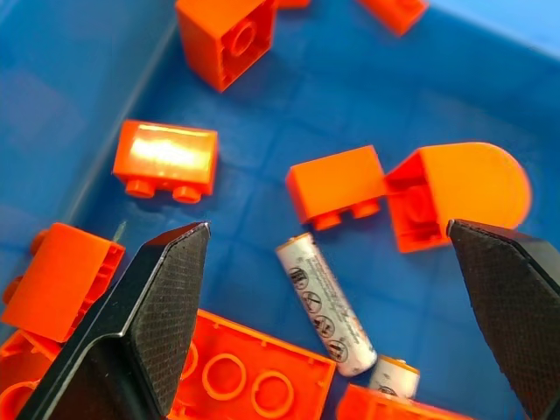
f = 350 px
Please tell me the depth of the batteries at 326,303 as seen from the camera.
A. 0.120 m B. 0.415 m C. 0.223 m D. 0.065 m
A. 0.120 m
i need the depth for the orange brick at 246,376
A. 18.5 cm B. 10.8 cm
B. 10.8 cm
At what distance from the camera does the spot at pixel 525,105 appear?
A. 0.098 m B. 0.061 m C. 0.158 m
C. 0.158 m
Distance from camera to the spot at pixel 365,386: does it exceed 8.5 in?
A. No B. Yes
A. No
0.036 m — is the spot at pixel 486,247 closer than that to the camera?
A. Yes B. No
B. No
